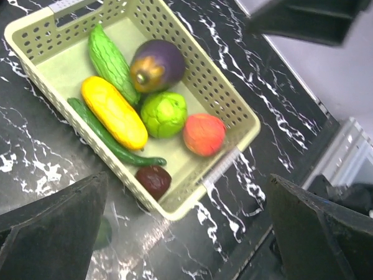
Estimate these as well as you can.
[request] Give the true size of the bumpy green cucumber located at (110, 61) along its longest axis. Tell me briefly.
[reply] End to end, the bumpy green cucumber located at (110, 61) spans about 11.7 cm.
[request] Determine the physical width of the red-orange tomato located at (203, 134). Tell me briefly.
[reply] In reality, the red-orange tomato located at (203, 134) is 6.3 cm wide.
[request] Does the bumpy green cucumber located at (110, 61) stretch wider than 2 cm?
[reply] Yes
